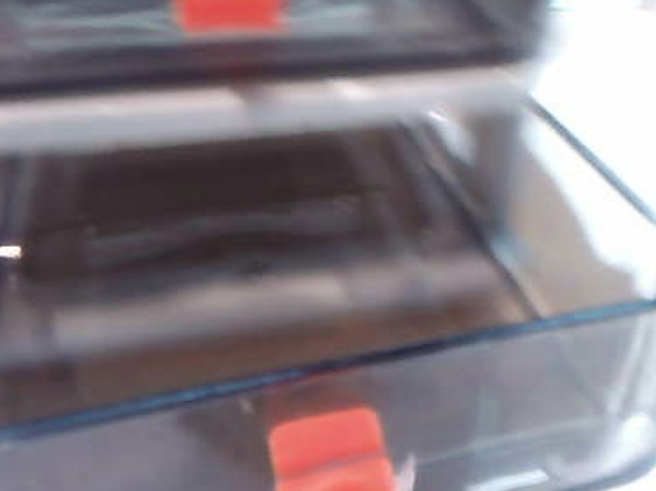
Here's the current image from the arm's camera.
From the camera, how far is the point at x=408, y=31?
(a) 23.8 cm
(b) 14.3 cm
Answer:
b
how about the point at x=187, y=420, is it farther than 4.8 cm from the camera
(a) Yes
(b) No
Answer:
a
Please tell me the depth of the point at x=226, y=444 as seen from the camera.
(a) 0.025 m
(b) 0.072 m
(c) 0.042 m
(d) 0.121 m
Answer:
d
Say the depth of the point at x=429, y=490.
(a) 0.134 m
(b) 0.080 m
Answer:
a
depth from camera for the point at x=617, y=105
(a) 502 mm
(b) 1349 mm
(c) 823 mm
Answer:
a
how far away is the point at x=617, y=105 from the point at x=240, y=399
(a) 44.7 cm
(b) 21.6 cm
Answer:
a
